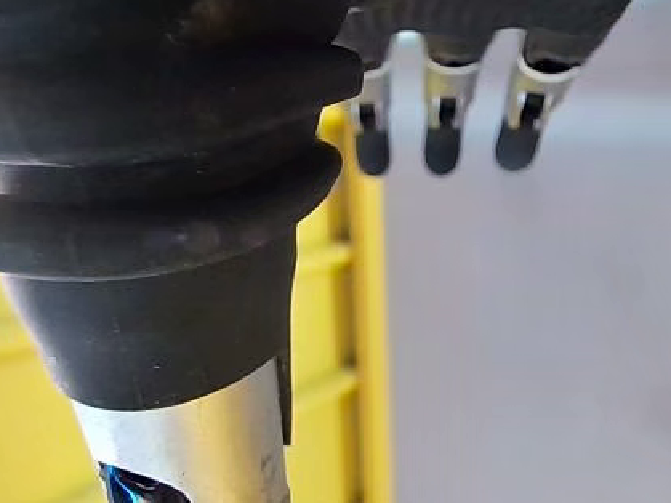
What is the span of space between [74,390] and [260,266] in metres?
0.033

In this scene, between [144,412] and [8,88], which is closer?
[8,88]

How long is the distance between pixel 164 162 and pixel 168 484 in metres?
0.055

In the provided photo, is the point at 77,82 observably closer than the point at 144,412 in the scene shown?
Yes

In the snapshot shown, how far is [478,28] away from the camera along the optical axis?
122 mm

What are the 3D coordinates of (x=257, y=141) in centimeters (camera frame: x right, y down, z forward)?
(-1.1, -1.5, 6.7)

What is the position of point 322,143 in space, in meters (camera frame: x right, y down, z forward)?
(-0.002, -0.020, 0.088)

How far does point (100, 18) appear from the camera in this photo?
0.156 ft

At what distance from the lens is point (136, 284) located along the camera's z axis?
0.068 meters

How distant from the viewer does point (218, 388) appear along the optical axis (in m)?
0.081

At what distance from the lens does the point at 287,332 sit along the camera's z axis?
0.290 ft

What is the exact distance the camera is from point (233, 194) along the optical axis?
0.213 ft

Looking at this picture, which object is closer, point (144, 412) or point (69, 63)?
point (69, 63)

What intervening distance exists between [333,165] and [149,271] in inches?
1.46

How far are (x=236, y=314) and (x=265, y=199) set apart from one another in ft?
0.066

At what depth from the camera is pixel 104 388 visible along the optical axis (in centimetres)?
7.6

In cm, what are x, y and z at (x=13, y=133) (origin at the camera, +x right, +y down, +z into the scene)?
(-3.3, -1.2, 5.2)

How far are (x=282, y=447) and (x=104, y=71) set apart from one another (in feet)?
0.240

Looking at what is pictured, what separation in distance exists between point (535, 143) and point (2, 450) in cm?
25.0

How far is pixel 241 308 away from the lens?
0.076 meters

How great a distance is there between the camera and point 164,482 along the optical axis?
0.275 ft
